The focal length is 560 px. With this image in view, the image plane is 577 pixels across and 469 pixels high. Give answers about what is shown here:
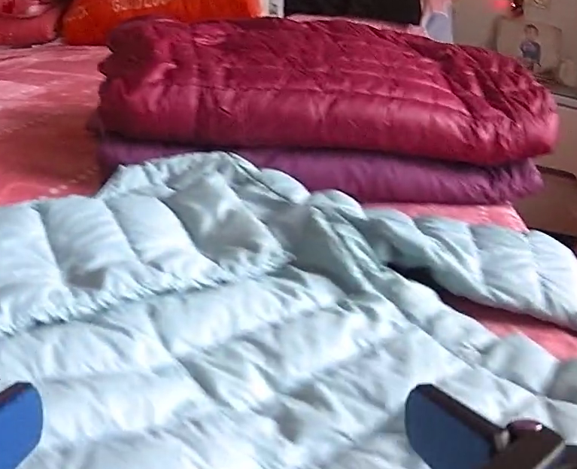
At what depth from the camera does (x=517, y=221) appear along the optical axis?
1.899ft

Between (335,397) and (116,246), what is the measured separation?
0.164 m

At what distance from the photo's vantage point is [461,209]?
0.578 metres

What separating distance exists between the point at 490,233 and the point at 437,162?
0.130 metres

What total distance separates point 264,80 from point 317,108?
5.5 centimetres

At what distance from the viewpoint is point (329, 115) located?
50.5 cm

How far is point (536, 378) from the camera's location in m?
0.286

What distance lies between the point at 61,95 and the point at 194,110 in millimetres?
484

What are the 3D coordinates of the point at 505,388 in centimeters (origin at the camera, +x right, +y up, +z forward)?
(11.6, -7.9, 27.4)

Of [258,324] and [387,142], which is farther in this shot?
[387,142]

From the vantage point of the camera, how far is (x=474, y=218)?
55.5 cm

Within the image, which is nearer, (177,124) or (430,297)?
(430,297)

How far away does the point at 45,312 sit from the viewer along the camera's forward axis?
0.269 metres

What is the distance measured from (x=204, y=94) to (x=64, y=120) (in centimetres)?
32.7

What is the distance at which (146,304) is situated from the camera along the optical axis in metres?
0.302

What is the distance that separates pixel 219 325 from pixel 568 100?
4.893ft

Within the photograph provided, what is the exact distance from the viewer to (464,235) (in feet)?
1.457

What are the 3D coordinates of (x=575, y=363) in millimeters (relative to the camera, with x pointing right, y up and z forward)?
(166, -71, 287)

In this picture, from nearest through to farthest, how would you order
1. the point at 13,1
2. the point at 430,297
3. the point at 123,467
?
1. the point at 123,467
2. the point at 430,297
3. the point at 13,1

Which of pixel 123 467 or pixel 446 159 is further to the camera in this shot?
pixel 446 159

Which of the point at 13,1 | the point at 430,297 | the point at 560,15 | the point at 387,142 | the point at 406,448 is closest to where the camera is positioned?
the point at 406,448

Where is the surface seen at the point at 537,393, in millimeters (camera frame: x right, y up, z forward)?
(136, -83, 275)

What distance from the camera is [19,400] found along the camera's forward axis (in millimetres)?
114
